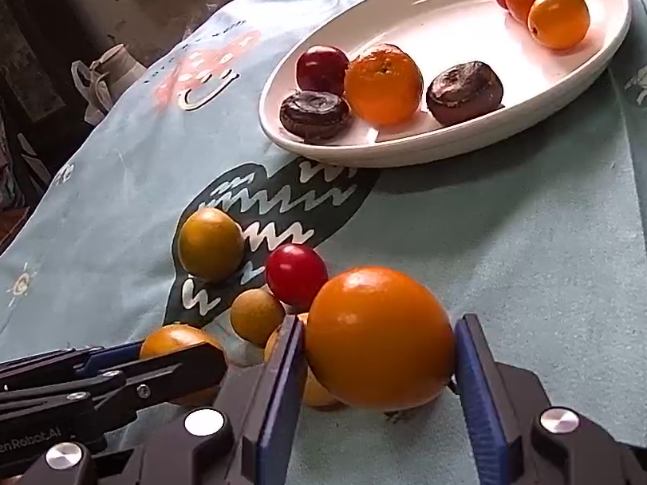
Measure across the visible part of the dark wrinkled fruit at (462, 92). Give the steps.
Physical size ≈ 4.1 cm
Opposite edges: (427, 105), (499, 79)
Size in the image = sqrt((499 - 427)^2 + (105 - 79)^2) = 77 px
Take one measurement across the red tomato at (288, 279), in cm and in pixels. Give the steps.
Physical size ≈ 2.7 cm
Opposite edges: (277, 297), (310, 249)
Size in the image = sqrt((310 - 277)^2 + (297 - 249)^2) = 58 px
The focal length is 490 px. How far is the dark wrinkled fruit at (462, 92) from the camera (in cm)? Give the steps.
Distance = focal length * physical size / size in the image = 490 * 4.1 / 77 = 26.1 cm
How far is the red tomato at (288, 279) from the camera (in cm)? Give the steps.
Distance = focal length * physical size / size in the image = 490 * 2.7 / 58 = 22.8 cm
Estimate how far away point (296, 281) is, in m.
0.214
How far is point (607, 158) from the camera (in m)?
0.198
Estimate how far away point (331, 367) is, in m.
0.112
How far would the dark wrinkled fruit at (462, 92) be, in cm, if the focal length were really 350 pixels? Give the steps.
Distance = focal length * physical size / size in the image = 350 * 4.1 / 77 = 18.6 cm
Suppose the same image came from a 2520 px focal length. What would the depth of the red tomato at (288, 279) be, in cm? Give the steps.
Distance = focal length * physical size / size in the image = 2520 * 2.7 / 58 = 117.3 cm
